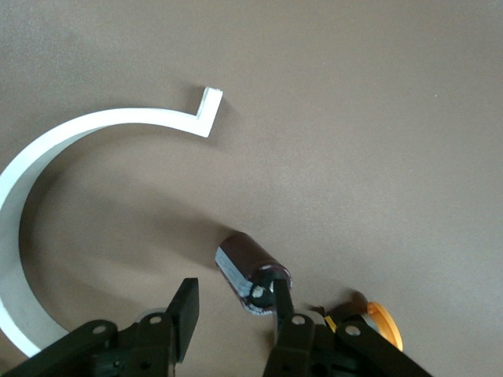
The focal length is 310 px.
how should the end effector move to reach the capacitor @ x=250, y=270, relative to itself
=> right by 0.8 cm, up by 2.2 cm, back by 0.4 cm
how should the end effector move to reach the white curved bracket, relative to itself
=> left by 10.8 cm, down by 0.7 cm, back by 0.7 cm
